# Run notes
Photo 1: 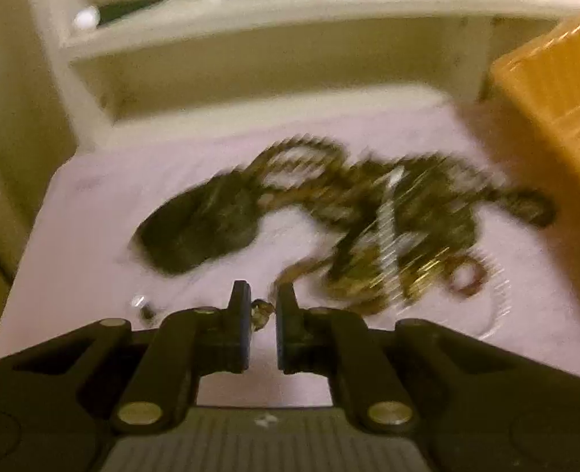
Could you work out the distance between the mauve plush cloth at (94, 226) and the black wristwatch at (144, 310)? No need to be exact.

Looks like 0.08 metres.

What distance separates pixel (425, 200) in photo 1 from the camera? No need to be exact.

0.20 metres from the camera.

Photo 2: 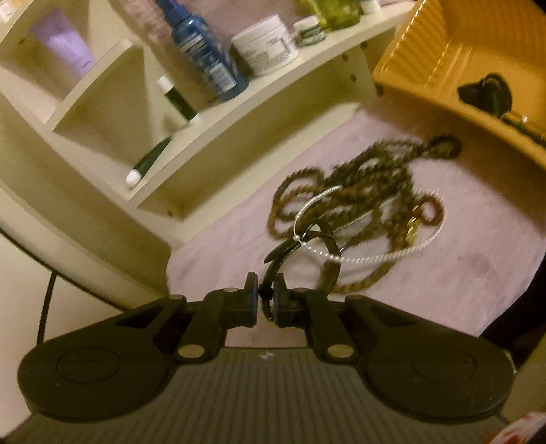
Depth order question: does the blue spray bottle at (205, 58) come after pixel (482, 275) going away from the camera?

Yes

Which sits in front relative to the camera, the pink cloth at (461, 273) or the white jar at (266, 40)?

That's the pink cloth.

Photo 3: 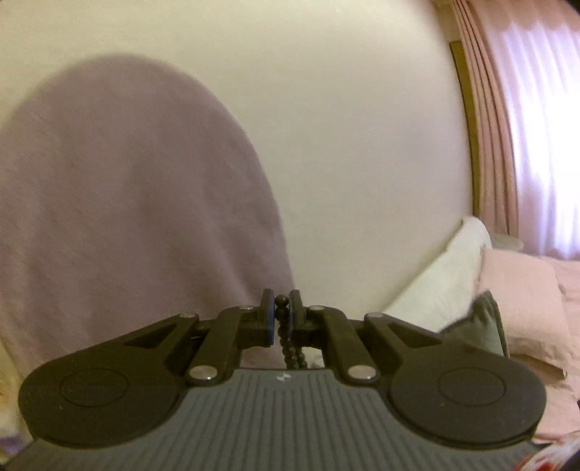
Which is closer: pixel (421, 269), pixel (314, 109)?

Pretty sure it's pixel (314, 109).

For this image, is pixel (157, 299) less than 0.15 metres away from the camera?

No

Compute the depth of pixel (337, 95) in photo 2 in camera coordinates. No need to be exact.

About 0.35 metres.

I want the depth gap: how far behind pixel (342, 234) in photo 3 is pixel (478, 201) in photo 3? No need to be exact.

The gap is 0.92 metres.

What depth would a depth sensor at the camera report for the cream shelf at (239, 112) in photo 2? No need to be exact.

Roughly 0.24 metres.

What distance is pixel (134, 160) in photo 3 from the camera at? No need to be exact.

0.26 metres from the camera.

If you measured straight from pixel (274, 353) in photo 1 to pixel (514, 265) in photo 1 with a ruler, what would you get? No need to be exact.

Approximately 0.14 metres.

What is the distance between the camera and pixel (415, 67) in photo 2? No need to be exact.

Approximately 0.24 metres.

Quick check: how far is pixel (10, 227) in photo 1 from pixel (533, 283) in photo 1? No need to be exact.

About 0.50 metres apart.

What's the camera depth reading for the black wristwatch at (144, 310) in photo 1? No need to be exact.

It's 0.20 metres away.

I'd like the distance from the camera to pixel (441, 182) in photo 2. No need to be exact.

That's 0.18 metres.

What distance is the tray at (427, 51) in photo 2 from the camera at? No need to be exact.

0.22 metres, roughly.

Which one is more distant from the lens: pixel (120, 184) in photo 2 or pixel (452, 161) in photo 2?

Pixel (120, 184) in photo 2, it's more distant.

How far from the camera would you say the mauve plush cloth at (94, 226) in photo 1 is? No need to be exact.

Looks like 0.25 metres.

